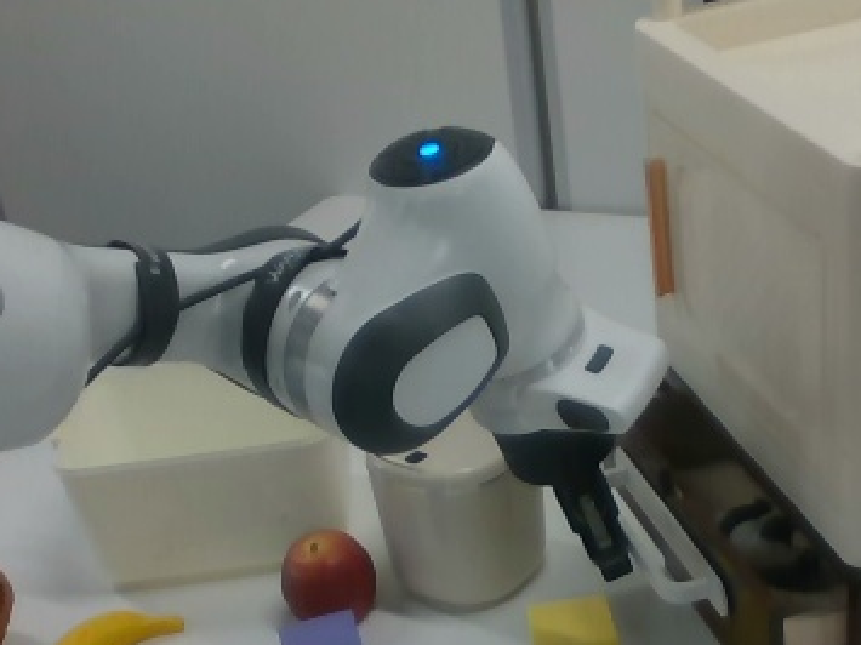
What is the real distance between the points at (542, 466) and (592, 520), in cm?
5.2
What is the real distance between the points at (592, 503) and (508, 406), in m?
0.104
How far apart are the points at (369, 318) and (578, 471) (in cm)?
20.5
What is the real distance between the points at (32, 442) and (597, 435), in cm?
36.9
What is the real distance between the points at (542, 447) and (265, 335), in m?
0.188
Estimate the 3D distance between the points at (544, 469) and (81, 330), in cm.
34.2
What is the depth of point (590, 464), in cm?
91.4
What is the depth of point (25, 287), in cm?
62.0
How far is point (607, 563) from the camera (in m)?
1.007
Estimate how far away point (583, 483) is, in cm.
92.1
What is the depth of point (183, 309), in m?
0.807
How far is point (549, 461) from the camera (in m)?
0.904
